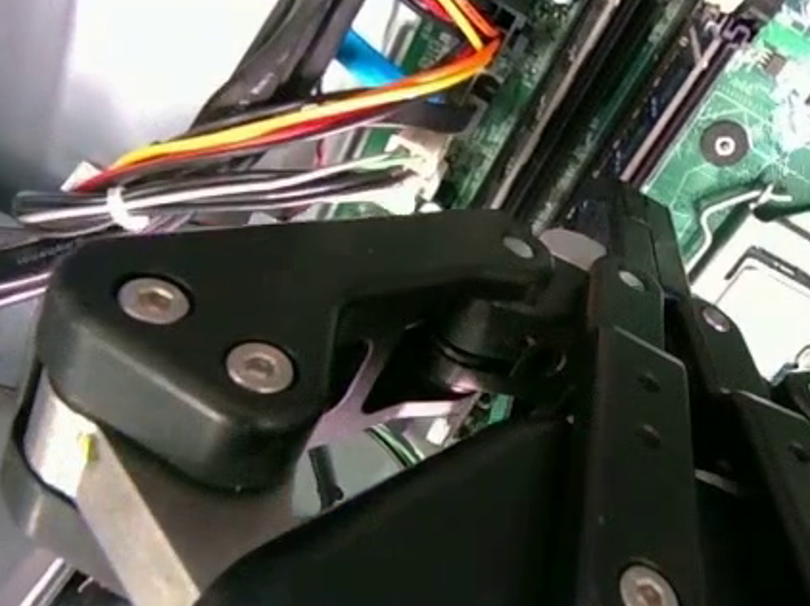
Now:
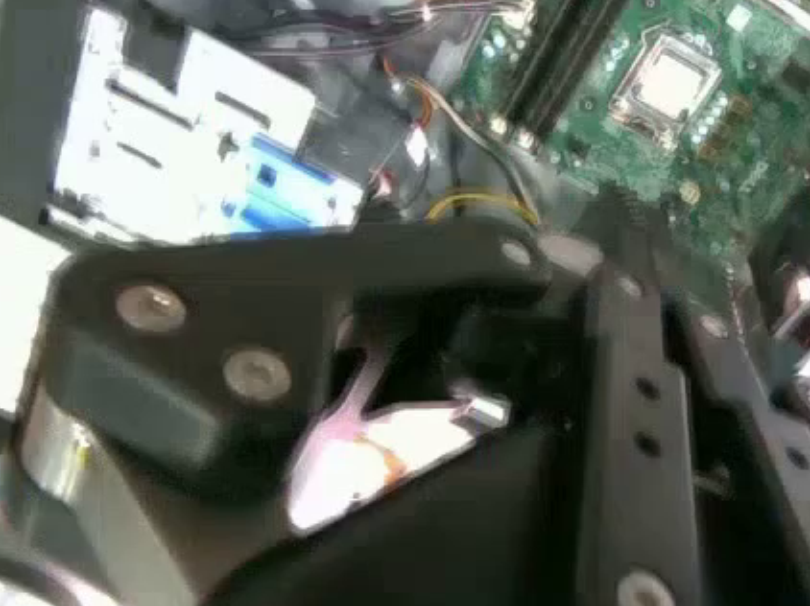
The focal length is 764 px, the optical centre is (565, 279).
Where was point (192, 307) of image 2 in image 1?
on the gripper
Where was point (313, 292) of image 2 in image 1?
on the gripper
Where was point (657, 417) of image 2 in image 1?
on the gripper
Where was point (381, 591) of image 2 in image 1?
on the gripper
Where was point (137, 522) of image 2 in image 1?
on the gripper
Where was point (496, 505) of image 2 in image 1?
on the gripper
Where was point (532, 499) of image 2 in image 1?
on the gripper
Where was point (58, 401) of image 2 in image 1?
on the gripper
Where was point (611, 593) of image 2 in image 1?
on the gripper
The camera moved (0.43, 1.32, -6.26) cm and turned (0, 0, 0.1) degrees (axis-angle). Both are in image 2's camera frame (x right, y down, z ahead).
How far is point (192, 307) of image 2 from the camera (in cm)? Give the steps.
In image 1: it moves with the camera, so can't triangulate
Estimated depth ~ 7.5 cm
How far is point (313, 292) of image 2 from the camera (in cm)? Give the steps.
In image 1: it moves with the camera, so can't triangulate
Estimated depth ~ 8.6 cm
